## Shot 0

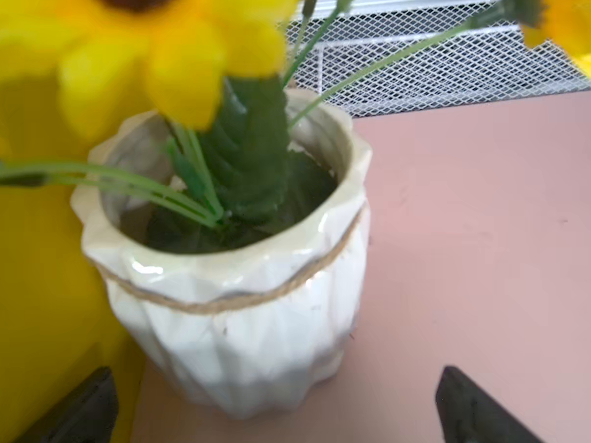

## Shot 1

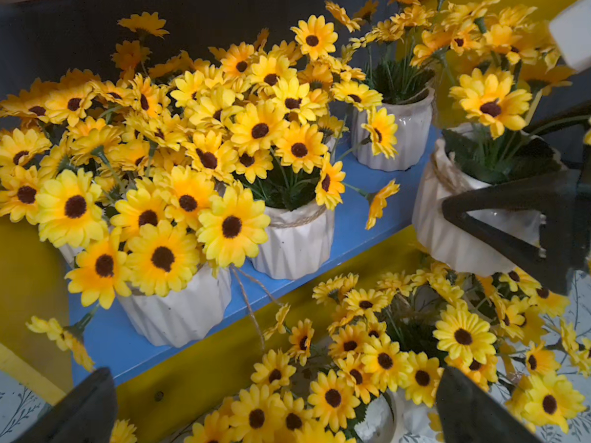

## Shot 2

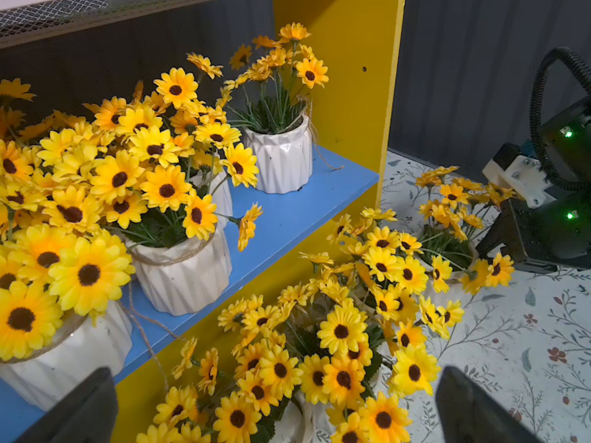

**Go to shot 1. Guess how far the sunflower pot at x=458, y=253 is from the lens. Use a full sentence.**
The scene depth at the sunflower pot at x=458, y=253 is 24.7 cm.

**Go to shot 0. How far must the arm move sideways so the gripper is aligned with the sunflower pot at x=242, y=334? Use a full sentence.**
Lining my fingers up with the sunflower pot at x=242, y=334 takes a sideways move of 0.8 cm to the left.

